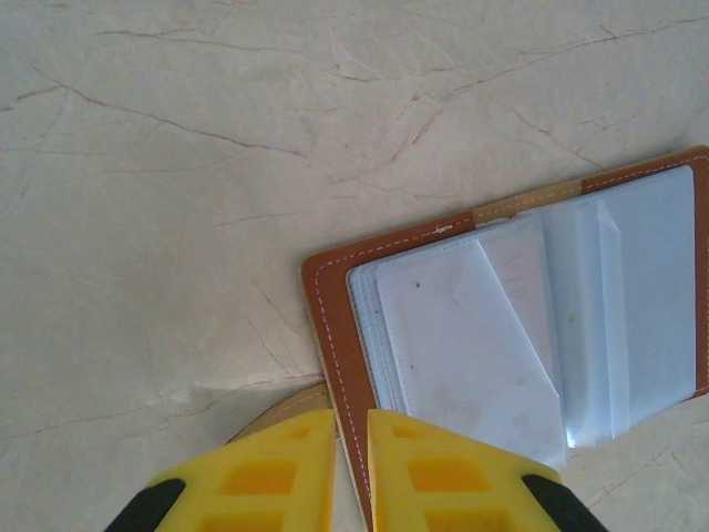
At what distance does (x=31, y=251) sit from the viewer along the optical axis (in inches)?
4.21

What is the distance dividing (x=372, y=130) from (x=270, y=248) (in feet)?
0.149

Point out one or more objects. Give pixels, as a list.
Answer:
- clear inner pockets (465, 355)

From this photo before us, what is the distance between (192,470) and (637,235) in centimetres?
15.6

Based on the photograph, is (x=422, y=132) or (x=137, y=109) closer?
(x=137, y=109)

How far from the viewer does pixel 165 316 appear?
0.120 m

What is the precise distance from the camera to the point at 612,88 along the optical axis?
14.9 cm

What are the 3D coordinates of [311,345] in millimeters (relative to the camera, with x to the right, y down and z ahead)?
(-11, 24, 135)

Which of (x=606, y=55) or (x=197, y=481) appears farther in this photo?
(x=606, y=55)

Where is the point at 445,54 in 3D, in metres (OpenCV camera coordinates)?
(0.029, -0.063, 0.129)

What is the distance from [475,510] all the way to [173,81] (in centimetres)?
11.3

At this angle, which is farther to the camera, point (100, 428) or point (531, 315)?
point (531, 315)

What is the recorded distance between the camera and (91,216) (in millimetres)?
109

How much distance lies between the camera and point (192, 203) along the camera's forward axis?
0.381 feet

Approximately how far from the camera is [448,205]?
0.139 meters

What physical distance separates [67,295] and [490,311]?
0.121 meters

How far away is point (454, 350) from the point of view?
13.8 centimetres

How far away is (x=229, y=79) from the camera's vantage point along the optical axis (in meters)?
0.113
